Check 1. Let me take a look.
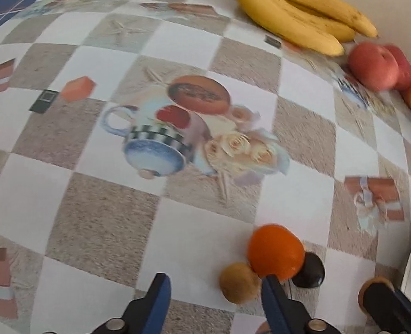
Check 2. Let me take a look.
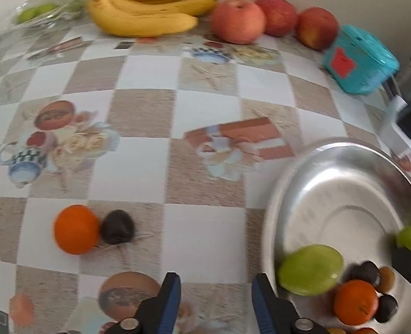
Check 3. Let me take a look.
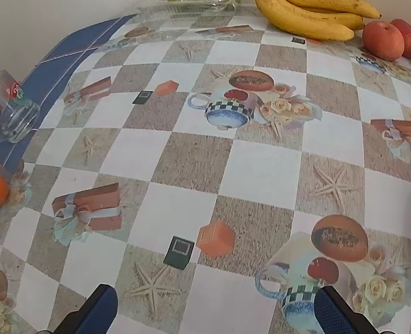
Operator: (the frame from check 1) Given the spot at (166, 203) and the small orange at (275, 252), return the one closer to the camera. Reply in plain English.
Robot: The small orange at (275, 252) sits closer.
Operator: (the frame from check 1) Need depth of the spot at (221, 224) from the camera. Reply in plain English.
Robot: Somewhere near 15.3 cm.
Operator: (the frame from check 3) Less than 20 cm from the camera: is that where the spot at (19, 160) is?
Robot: no
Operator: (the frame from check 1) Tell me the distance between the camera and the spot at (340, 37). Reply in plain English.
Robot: Around 25.8 cm.
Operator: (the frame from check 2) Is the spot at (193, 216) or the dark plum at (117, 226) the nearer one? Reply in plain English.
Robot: The dark plum at (117, 226) is nearer.
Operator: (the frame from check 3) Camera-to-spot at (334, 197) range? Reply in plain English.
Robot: It's roughly 18.3 cm from the lens.
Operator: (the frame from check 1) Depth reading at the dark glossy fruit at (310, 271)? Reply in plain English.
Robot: 13.0 cm.
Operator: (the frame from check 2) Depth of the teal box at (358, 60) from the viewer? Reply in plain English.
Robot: Looks like 24.4 cm.
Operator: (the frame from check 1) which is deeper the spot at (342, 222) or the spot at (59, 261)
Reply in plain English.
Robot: The spot at (342, 222) is further.
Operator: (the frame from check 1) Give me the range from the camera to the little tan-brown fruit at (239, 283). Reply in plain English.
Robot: The camera is 11.9 cm from the little tan-brown fruit at (239, 283).
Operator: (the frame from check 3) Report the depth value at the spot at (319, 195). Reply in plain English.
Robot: It's about 18.6 cm away.
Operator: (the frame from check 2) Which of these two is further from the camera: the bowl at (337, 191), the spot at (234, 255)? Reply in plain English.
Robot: The bowl at (337, 191) is further away.
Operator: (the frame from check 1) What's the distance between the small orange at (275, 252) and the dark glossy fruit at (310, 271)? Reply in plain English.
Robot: Somewhere around 3.5 cm.
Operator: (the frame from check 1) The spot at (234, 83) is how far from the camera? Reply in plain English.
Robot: The depth is 20.2 cm.
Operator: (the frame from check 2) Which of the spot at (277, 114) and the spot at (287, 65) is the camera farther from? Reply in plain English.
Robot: Looks like the spot at (287, 65).
